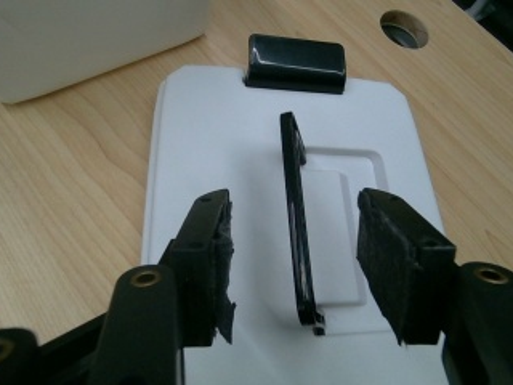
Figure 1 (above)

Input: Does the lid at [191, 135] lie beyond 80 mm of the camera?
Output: yes
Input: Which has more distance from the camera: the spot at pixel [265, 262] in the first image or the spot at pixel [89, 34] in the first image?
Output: the spot at pixel [89, 34] in the first image
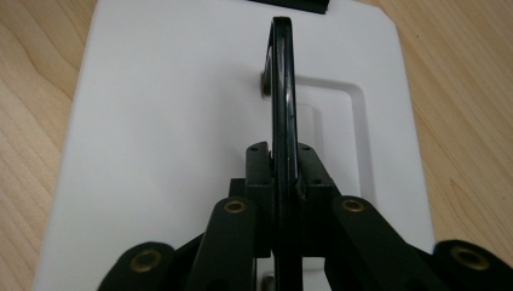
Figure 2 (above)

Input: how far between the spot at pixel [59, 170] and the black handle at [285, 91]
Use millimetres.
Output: 98 mm
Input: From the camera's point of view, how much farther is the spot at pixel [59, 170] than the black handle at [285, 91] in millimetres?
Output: 23 mm
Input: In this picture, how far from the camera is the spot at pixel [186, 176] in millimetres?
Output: 119 mm
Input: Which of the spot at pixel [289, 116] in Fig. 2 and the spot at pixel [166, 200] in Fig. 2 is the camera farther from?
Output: the spot at pixel [166, 200] in Fig. 2
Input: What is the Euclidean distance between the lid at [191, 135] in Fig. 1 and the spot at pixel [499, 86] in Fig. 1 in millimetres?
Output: 291 mm
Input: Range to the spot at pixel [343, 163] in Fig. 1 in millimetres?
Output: 224 mm
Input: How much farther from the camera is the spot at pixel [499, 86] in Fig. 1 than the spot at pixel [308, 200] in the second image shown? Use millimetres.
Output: 237 mm
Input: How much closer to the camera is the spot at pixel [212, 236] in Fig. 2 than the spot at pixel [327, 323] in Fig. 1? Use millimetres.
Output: 117 mm
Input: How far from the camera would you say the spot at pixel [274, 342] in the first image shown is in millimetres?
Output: 168 mm
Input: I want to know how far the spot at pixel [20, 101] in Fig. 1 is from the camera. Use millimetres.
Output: 224 mm
